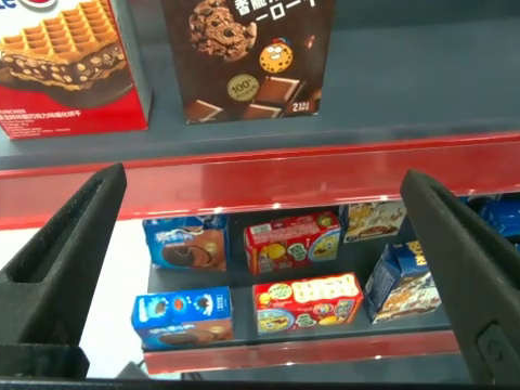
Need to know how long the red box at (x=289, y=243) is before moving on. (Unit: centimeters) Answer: 14.8 centimeters
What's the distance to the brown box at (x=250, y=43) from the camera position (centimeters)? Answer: 19.9 centimeters
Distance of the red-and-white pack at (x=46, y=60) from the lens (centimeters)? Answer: 19.8 centimeters
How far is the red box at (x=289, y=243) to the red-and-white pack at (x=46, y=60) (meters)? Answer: 0.422 meters
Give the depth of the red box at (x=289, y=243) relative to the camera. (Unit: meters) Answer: 0.545 meters
